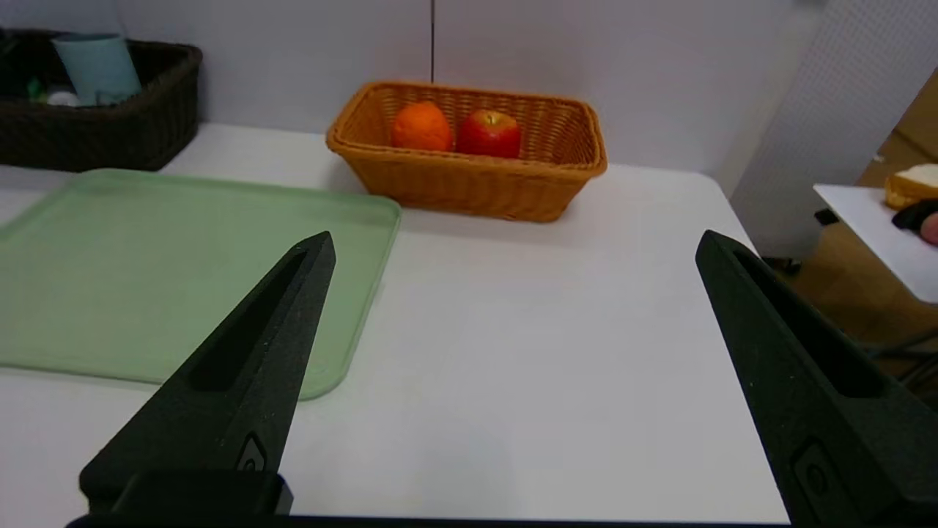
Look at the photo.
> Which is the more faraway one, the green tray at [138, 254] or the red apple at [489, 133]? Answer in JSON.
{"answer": "red apple"}
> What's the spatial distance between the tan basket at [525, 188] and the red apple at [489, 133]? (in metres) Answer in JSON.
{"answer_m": 0.09}
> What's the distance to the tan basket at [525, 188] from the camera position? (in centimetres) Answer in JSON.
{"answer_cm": 50}
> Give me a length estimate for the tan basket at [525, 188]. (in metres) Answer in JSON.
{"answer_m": 0.28}
